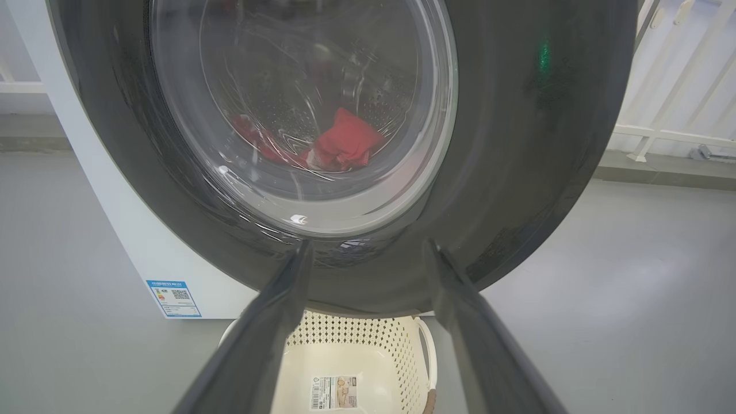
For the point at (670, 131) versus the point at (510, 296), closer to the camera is the point at (510, 296).
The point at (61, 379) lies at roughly 18.1 inches from the camera.
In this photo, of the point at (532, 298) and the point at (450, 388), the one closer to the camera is the point at (450, 388).
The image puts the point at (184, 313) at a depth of 21.6 inches.
